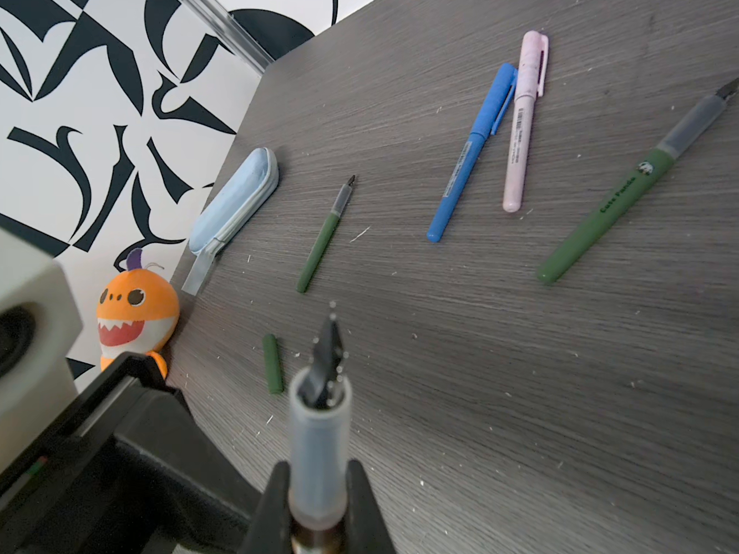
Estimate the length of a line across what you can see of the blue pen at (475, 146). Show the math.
Actual size ≈ 13.7 cm
Endpoints: (431, 241), (513, 66)
Apparent size = √((513 − 431)² + (241 − 66)²) = 193 px
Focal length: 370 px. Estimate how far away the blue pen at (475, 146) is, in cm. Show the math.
Distance from the camera = focal length × actual size ÷ apparent size = 370 × 13.7 ÷ 193 = 26.3 cm
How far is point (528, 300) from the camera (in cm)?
21.3
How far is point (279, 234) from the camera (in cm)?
45.3
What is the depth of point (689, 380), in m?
0.154
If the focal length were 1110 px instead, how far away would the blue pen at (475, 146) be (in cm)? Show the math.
Distance from the camera = focal length × actual size ÷ apparent size = 1110 × 13.7 ÷ 193 = 78.8 cm
